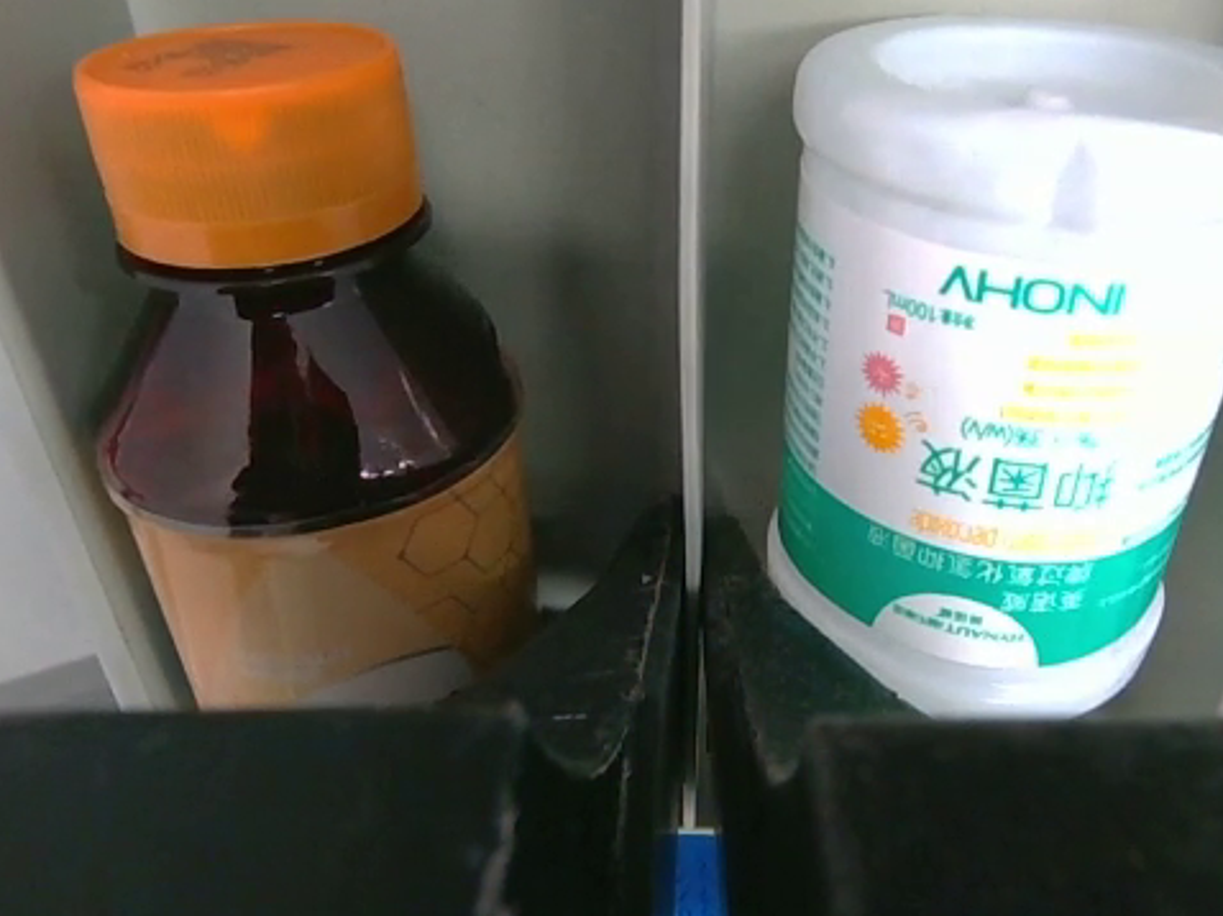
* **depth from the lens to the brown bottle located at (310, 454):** 11 cm.
